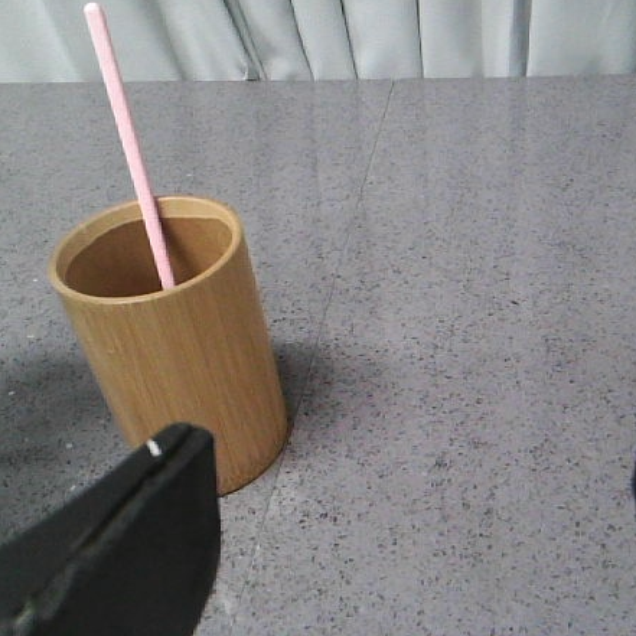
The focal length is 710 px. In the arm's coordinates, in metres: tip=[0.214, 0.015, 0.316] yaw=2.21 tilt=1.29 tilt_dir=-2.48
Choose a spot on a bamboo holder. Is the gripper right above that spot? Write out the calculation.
Bamboo holder: pixel (173, 342)
Where the gripper would land: below the picture
Offset right in the picture ≈ -0.110 m
Offset up in the picture ≈ 0.147 m
Picture right, in the arm's axes = (cos(yaw), sin(yaw)) = (cos(2.21), sin(2.21)) = (-0.597, 0.803)
Picture up, in the arm's axes = (-sin(yaw), cos(yaw)) = (-0.803, -0.597)
Move = offset right × picture right + offset up × picture up = -0.110 × (-0.597, 0.803) + 0.147 × (-0.803, -0.597) = (-0.052, -0.176) m
Goal = tip + move = (0.214, 0.015) + (-0.052, -0.176) = (0.162, -0.161) m
Length of the move = √((-0.052)² + (-0.176)²) = 0.184 m
Lined up (within 0.02 m)? 0.184 ≥ 0.02, so no
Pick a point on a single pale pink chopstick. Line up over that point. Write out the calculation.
Single pale pink chopstick: pixel (133, 149)
Where the gripper would land: below the picture
Offset right in the picture ≈ -0.133 m
Offset up in the picture ≈ 0.221 m
Picture right, in the arm's axes = (cos(yaw), sin(yaw)) = (cos(2.21), sin(2.21)) = (-0.597, 0.803)
Picture up, in the arm's axes = (-sin(yaw), cos(yaw)) = (-0.803, -0.597)
Move = offset right × picture right + offset up × picture up = -0.133 × (-0.597, 0.803) + 0.221 × (-0.803, -0.597) = (-0.098, -0.239) m
Goal = tip + move = (0.214, 0.015) + (-0.098, -0.239) = (0.116, -0.224) m
Length of the move = √((-0.098)² + (-0.239)²) = 0.258 m
Lined up before moving (within 0.02 m)? 0.258 ≥ 0.02, so no
